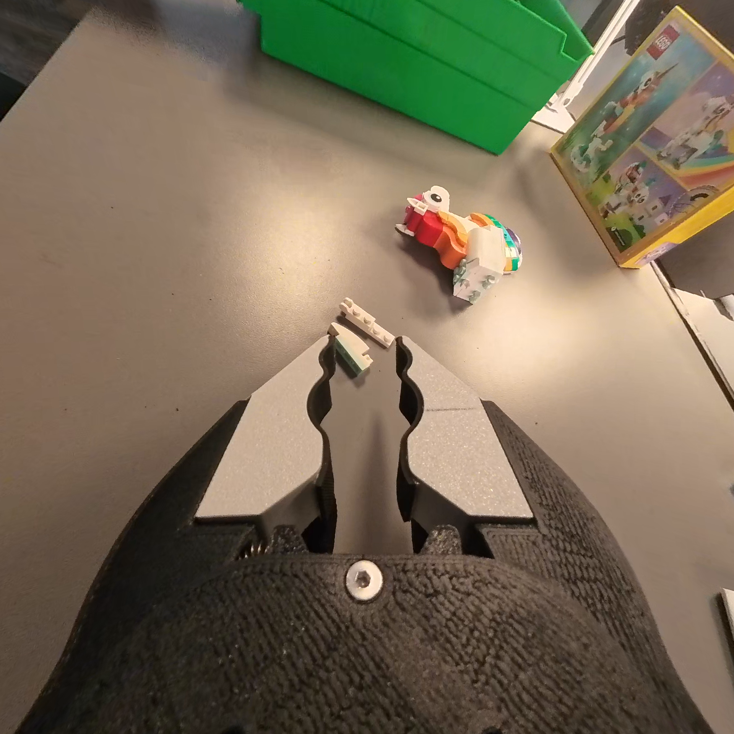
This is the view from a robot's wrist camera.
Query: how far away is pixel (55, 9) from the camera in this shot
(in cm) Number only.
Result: 122.0
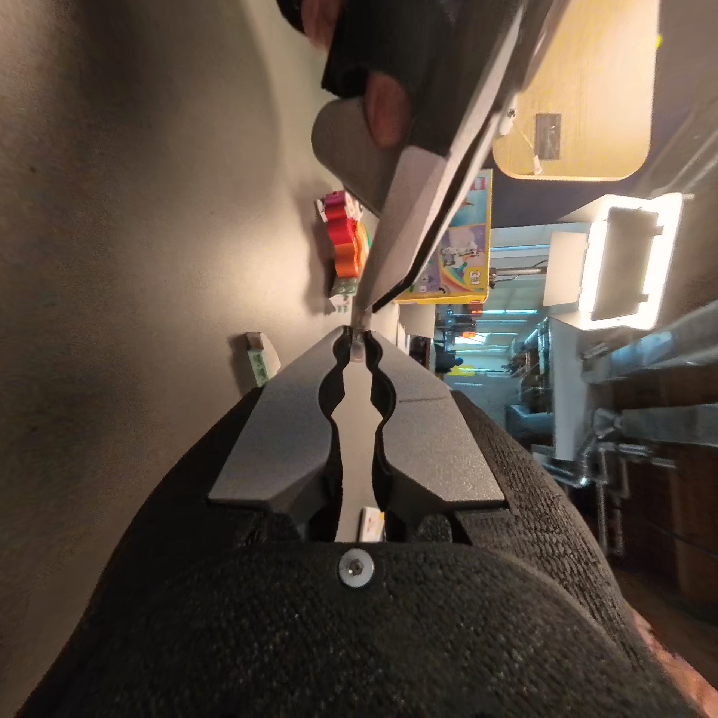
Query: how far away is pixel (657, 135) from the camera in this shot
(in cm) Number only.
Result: 144.0
